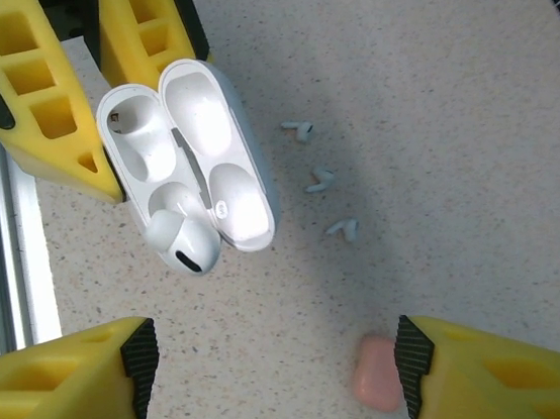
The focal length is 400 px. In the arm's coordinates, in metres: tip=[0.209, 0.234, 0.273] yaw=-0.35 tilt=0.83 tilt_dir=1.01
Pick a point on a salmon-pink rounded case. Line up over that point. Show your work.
Salmon-pink rounded case: pixel (378, 376)
Going straight down, the gripper lands at: (205, 334)
Gap right in the picture ≈ 0.146 m
Gap up in the picture ≈ -0.034 m
Picture right, in the arm's axes = (cos(yaw), sin(yaw)) = (cos(-0.35), sin(-0.35)) = (0.939, -0.343)
Picture up, in the arm's axes = (-sin(yaw), cos(yaw)) = (0.343, 0.939)
Move = gap right × picture right + gap up × picture up = 0.146 × (0.939, -0.343) + (-0.034) × (0.343, 0.939) = (0.125, -0.082) m
New position = tip + move = (0.209, 0.234) + (0.125, -0.082) = (0.334, 0.152) m
Length of the move = √(0.125² + (-0.082)²) = 0.149 m
Lined up before moving (within 0.02 m)? 0.149 ≥ 0.02, so no
